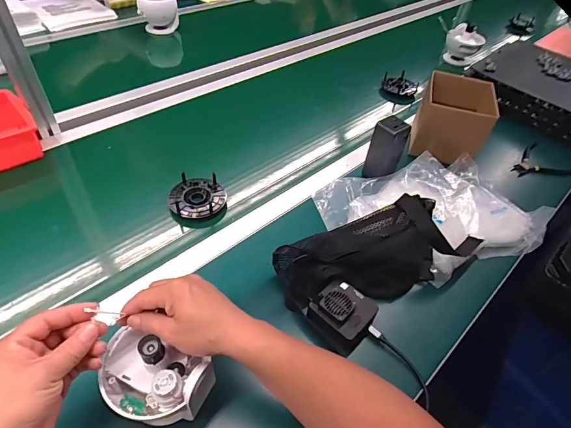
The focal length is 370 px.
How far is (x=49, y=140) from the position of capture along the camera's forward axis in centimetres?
77.3

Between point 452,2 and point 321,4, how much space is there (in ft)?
2.367

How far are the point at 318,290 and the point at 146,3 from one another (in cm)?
106.5

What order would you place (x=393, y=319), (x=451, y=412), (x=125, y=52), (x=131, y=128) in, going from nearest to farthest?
(x=393, y=319), (x=131, y=128), (x=451, y=412), (x=125, y=52)

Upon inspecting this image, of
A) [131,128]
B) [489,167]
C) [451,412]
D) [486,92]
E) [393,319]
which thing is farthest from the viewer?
[451,412]

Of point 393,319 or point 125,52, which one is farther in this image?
point 125,52

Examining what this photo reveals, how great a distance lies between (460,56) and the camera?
3.520ft

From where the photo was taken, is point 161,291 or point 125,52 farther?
point 125,52

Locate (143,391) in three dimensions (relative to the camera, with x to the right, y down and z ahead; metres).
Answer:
(-0.152, 0.191, 0.396)

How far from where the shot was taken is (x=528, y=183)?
74.6 cm

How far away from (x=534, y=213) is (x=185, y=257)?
625 mm

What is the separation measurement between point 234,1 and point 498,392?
63.02 inches

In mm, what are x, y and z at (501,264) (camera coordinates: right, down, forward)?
(357, 83, 613)

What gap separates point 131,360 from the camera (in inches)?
16.35

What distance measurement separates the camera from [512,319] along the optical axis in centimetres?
83.9

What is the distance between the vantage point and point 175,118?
102.4 cm

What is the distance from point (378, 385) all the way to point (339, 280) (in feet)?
0.629

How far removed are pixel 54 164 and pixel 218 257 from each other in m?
0.444

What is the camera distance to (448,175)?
72.5 centimetres

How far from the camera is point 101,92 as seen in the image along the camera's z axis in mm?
1442

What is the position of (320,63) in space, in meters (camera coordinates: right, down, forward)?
(0.112, -0.476, 1.170)

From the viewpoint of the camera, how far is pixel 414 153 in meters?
0.807

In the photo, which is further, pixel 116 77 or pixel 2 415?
pixel 116 77
